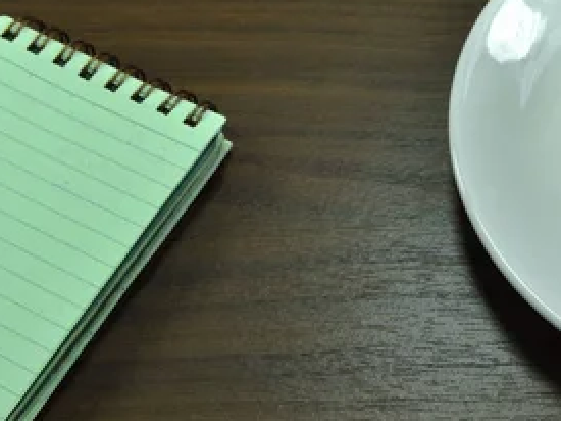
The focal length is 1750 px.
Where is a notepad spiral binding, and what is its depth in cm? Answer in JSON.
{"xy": [111, 62], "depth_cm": 46.5}
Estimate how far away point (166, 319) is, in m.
0.427
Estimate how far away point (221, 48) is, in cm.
47.4
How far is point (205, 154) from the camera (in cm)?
44.2
